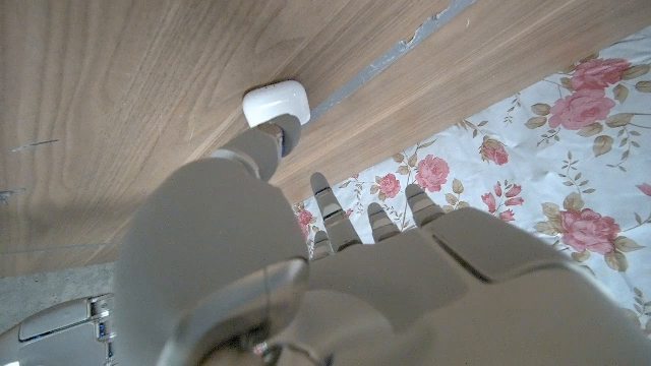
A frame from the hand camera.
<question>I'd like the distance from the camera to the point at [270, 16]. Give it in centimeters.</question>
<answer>about 15.1 centimeters</answer>
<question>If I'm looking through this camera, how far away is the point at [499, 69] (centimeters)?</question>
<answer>about 28.7 centimeters</answer>
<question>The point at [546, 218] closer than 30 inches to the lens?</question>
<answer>yes</answer>
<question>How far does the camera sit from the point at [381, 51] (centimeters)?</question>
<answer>about 20.6 centimeters</answer>
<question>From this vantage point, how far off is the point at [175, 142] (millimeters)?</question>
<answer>about 243 millimeters</answer>
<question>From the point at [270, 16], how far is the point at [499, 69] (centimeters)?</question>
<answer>about 29.7 centimeters</answer>
